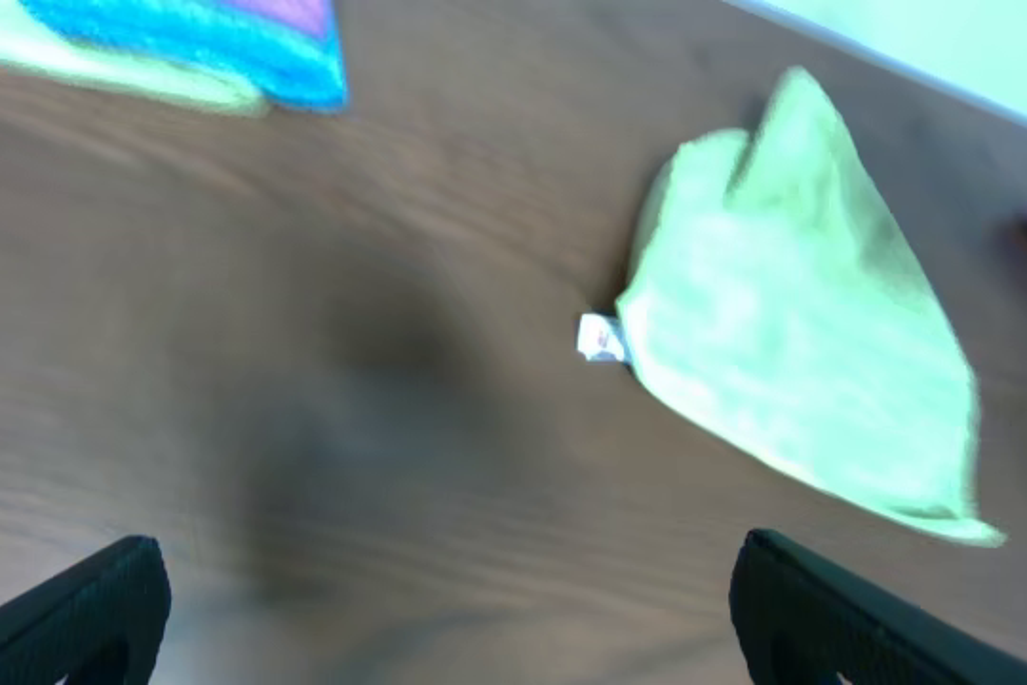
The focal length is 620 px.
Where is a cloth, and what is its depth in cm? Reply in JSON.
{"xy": [790, 335], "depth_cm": 40.7}
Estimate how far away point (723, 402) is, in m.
0.365
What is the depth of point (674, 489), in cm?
33.4
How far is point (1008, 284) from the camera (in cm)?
51.5
